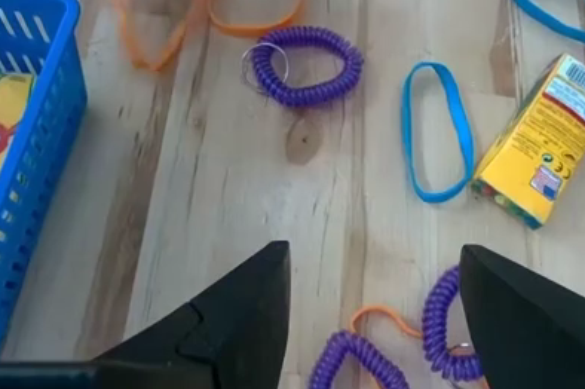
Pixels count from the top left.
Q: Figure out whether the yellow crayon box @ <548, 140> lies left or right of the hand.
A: Right.
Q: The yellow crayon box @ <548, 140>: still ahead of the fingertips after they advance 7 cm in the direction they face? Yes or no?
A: Yes.
